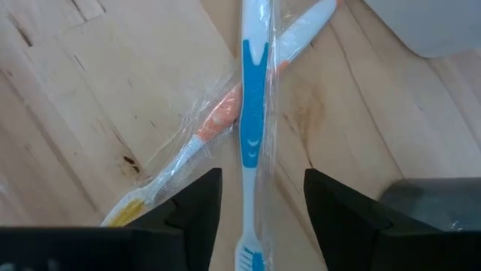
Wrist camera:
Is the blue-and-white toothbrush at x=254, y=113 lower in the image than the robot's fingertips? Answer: no
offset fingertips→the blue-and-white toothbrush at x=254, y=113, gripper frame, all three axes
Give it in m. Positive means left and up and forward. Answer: 0.004, 0.025, 0.018
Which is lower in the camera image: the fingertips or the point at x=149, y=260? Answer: the point at x=149, y=260
